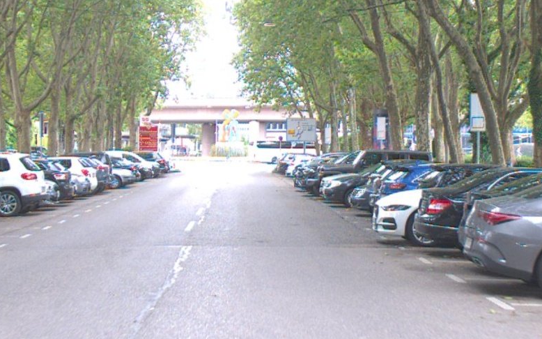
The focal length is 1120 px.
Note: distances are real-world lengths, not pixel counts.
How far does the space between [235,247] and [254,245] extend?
631 millimetres

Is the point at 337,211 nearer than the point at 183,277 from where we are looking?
No

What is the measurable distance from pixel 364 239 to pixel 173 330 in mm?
11530

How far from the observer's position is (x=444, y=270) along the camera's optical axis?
1554cm

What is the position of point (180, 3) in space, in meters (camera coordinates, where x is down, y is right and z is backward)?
(-10.84, -6.23, -76.83)

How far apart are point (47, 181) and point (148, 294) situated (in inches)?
741

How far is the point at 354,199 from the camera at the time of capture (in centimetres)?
3077

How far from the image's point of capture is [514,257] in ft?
41.9

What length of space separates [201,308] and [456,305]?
8.93 feet

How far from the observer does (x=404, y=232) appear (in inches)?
789

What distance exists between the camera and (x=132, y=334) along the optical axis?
9699 millimetres

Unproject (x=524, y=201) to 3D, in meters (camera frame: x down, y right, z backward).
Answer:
(0.35, 2.92, -12.97)

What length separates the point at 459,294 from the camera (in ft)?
42.3

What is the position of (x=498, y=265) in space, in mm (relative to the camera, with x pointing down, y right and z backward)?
(1041, 2594, -12819)

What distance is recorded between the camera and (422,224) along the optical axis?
60.5 feet

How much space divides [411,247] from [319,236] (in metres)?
3.03

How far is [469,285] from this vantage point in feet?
44.8

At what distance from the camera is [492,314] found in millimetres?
11189

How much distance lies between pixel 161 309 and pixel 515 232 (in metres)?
4.19
